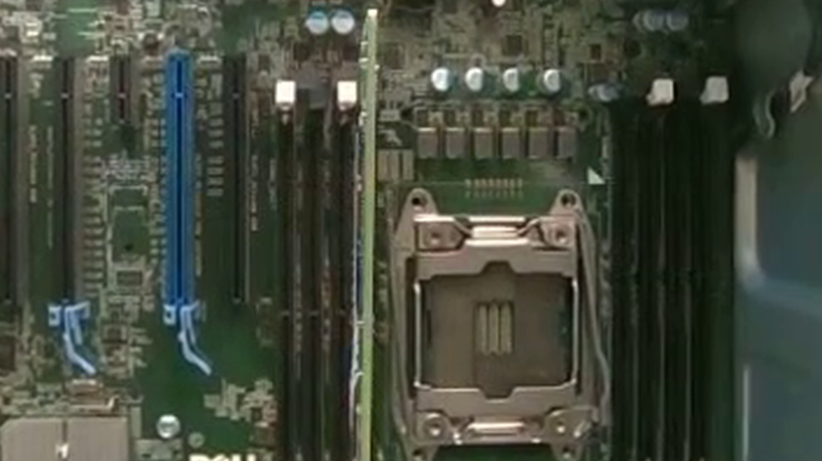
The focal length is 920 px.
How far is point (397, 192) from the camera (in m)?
0.34
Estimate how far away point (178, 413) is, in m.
0.34
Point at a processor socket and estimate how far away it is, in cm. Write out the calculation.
Pixel: (492, 343)
Endpoints: (497, 217), (497, 445)
Span in pixels = 445 - 217 = 228 px
Actual span ≈ 8.4 cm
Distance from the camera = focal length · actual span / span in pixels = 920 · 8.4 / 228 = 33.9 cm
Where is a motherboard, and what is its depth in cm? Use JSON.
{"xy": [161, 157], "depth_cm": 33.9}
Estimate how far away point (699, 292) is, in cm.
34.3
